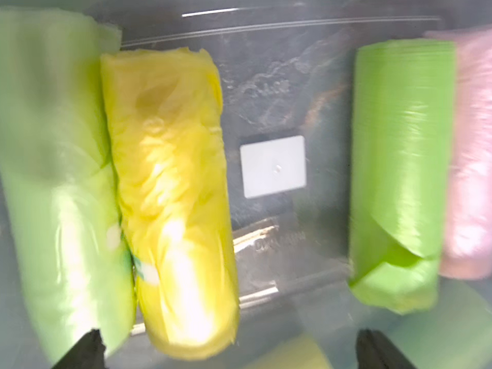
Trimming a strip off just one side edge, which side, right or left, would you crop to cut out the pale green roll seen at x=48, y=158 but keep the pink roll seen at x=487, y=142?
Left.
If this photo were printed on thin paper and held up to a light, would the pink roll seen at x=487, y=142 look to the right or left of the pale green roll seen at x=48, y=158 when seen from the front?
Right.
